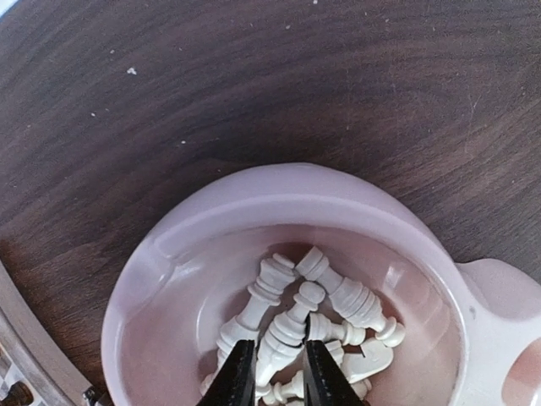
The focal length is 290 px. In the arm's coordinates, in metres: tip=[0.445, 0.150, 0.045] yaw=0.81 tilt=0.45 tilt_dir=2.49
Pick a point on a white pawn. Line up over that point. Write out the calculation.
White pawn: at (353, 300)
Spot straight below the gripper: (281, 333)
Offset right in the image ≈ 0.030 m
Offset up in the image ≈ 0.013 m
Image right, in the arm's axes = (cos(yaw), sin(yaw)) = (cos(0.81), sin(0.81)) = (0.689, 0.724)
Image up, in the arm's axes = (-sin(yaw), cos(yaw)) = (-0.724, 0.689)
Move = offset right · image right + offset up · image up = 0.030 · (0.689, 0.724) + 0.013 · (-0.724, 0.689) = (0.011, 0.031) m
New position = tip + move = (0.445, 0.150) + (0.011, 0.031) = (0.456, 0.181) m
Distance to move = √(0.011² + 0.031²) = 0.033 m
Already lined up (within 0.02 m)? 0.033 ≥ 0.02, so no
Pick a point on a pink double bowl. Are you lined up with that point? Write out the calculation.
Pink double bowl: at (470, 316)
Spot straight below the gripper: (281, 333)
Offset right in the image ≈ 0.065 m
Offset up in the image ≈ 0.015 m
Image right, in the arm's axes = (cos(yaw), sin(yaw)) = (cos(0.81), sin(0.81)) = (0.689, 0.724)
Image up, in the arm's axes = (-sin(yaw), cos(yaw)) = (-0.724, 0.689)
Move = offset right · image right + offset up · image up = 0.065 · (0.689, 0.724) + 0.015 · (-0.724, 0.689) = (0.034, 0.057) m
New position = tip + move = (0.445, 0.150) + (0.034, 0.057) = (0.479, 0.207) m
Distance to move = √(0.034² + 0.057²) = 0.066 m
Lined up (within 0.02 m)? 0.066 ≥ 0.02, so no
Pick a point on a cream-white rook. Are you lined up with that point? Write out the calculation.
Cream-white rook: at (276, 275)
Spot straight below the gripper: (281, 333)
Offset right in the image ≈ -0.001 m
Offset up in the image ≈ 0.025 m
Image right, in the arm's axes = (cos(yaw), sin(yaw)) = (cos(0.81), sin(0.81)) = (0.689, 0.724)
Image up, in the arm's axes = (-sin(yaw), cos(yaw)) = (-0.724, 0.689)
Move = offset right · image right + offset up · image up = -0.001 · (0.689, 0.724) + 0.025 · (-0.724, 0.689) = (-0.019, 0.017) m
New position = tip + move = (0.445, 0.150) + (-0.019, 0.017) = (0.426, 0.167) m
Distance to move = √((-0.019)² + 0.017²) = 0.025 m
Lined up (within 0.02 m)? 0.025 ≥ 0.02, so no
